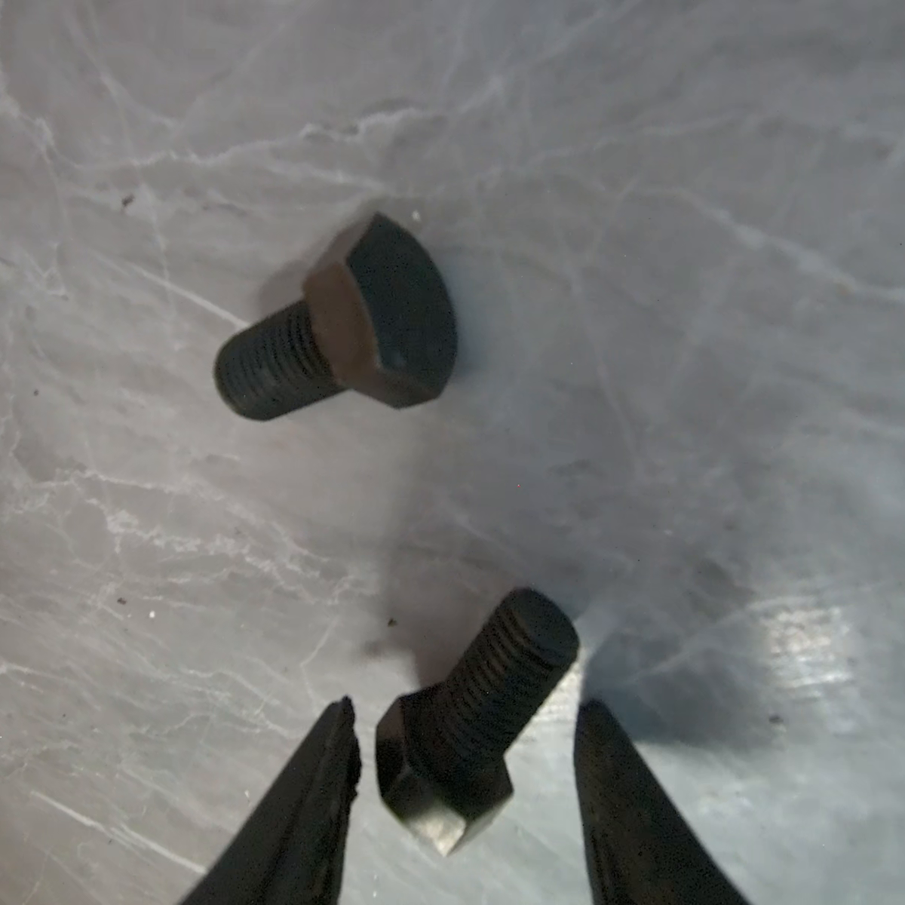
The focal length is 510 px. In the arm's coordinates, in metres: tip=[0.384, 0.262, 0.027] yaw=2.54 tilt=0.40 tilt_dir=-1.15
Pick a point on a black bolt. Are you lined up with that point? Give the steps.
Black bolt: pixel (493, 688)
Going straight down, the gripper lands at: (459, 729)
Gap right in the picture ≈ 0.007 m
Gap up in the picture ≈ 0.012 m
Picture right, in the arm's axes = (cos(yaw), sin(yaw)) = (cos(2.54), sin(2.54)) = (-0.824, 0.566)
Picture up, in the arm's axes = (-sin(yaw), cos(yaw)) = (-0.566, -0.824)
Move = gap right · picture right + gap up · picture up = 0.007 · (-0.824, 0.566) + 0.012 · (-0.566, -0.824) = (-0.013, -0.006) m
Target = tip + move = (0.384, 0.262) + (-0.013, -0.006) = (0.371, 0.256) m
Distance to move = √((-0.013)² + (-0.006)²) = 0.014 m
Lined up (within 0.02 m)? 0.014 < 0.02, so yes
